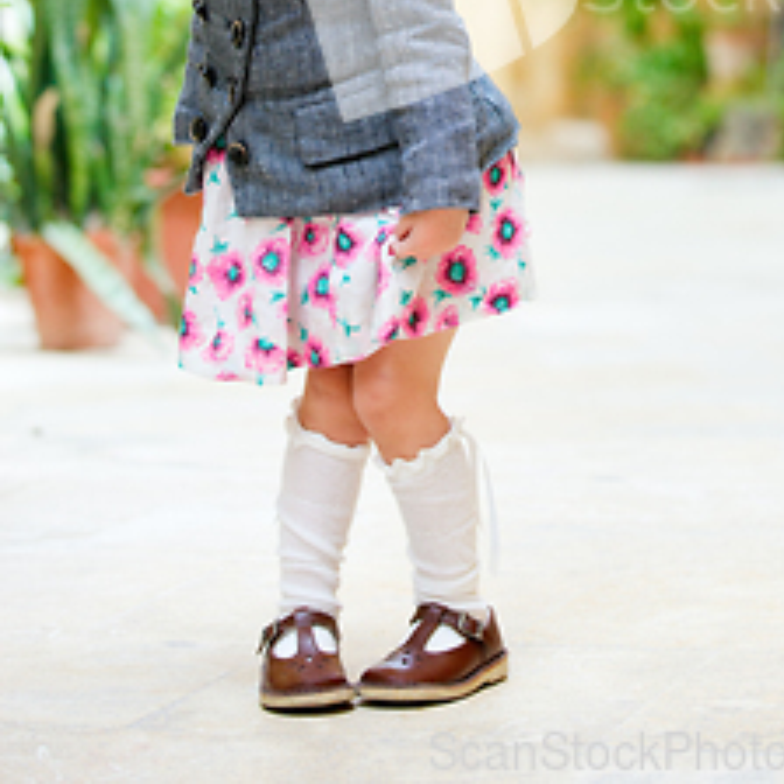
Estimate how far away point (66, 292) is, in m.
7.03
